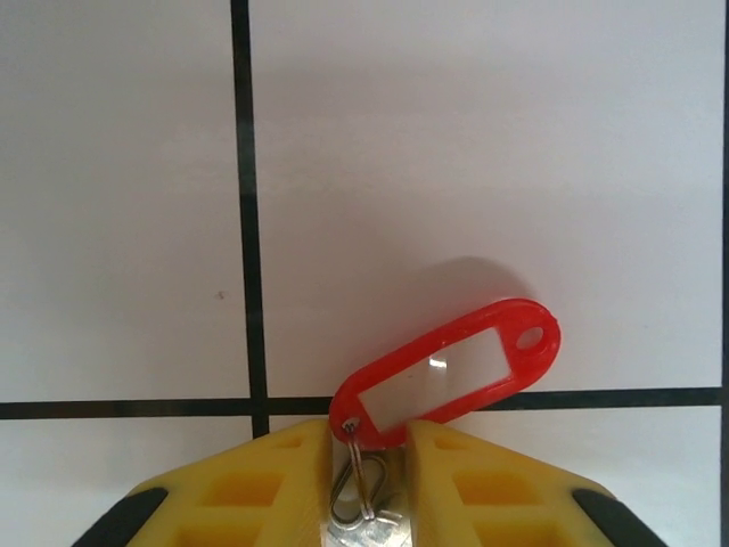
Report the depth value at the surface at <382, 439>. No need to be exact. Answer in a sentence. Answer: The surface at <382, 439> has a depth from the camera of 10 centimetres.
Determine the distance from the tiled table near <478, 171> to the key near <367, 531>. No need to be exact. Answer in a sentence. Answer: The distance of the tiled table near <478, 171> from the key near <367, 531> is about 8 centimetres.
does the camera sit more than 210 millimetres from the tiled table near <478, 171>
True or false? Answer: false
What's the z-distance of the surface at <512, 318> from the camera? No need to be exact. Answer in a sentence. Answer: The camera sees the surface at <512, 318> at a depth of 9 centimetres.
